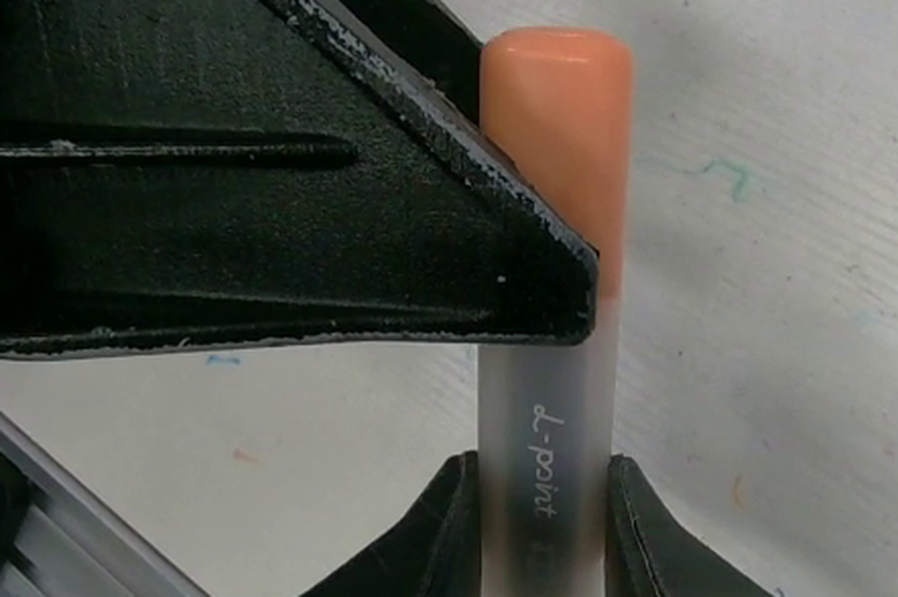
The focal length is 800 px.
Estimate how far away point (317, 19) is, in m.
0.09
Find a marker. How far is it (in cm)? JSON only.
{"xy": [555, 84], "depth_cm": 11.8}
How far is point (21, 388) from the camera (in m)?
0.34
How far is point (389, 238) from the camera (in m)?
0.10
